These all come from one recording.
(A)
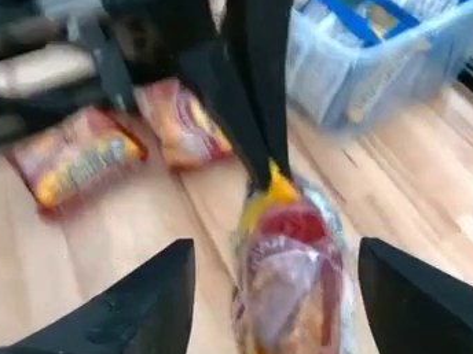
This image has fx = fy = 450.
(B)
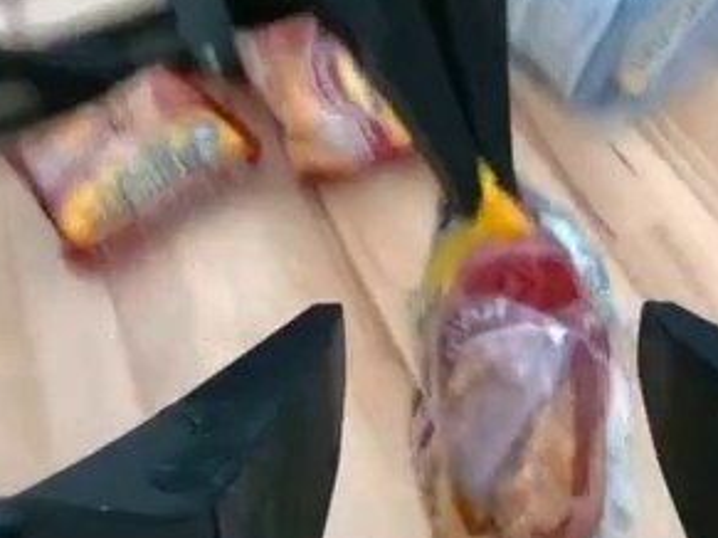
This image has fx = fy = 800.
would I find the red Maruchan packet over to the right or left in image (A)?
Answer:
left
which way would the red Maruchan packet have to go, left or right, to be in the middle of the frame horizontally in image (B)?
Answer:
right
